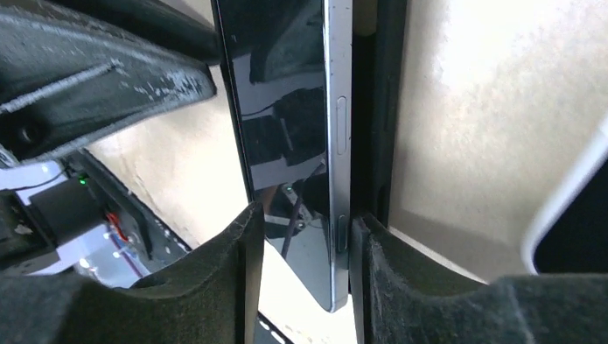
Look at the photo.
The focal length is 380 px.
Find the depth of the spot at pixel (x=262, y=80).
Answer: Roughly 13.4 cm.
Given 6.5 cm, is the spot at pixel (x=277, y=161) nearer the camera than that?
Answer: No.
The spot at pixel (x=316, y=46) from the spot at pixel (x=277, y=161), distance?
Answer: Roughly 5.4 cm.
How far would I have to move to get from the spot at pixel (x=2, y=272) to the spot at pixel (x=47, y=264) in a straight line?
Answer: Roughly 5.1 cm.
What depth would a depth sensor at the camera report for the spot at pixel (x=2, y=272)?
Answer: Roughly 34.3 cm.
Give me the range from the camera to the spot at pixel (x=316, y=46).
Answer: Roughly 10.3 cm.
